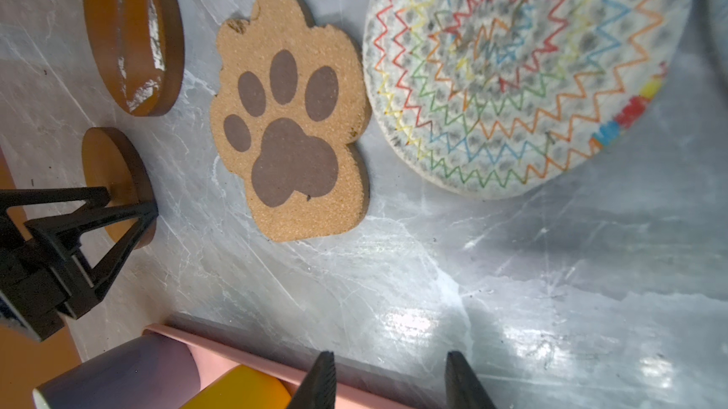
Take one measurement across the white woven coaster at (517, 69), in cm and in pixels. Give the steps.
True size: about 10.1 cm
Edges: (365, 78), (663, 78)
Apparent size = 663 - 365 = 298 px
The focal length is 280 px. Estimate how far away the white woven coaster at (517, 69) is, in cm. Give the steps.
Distance = focal length * true size / apparent size = 280 * 10.1 / 298 = 9.5 cm
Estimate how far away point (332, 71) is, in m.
0.131
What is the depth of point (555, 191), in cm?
10.5
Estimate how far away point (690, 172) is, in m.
0.086
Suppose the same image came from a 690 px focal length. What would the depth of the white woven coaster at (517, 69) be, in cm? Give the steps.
Distance = focal length * true size / apparent size = 690 * 10.1 / 298 = 23.4 cm
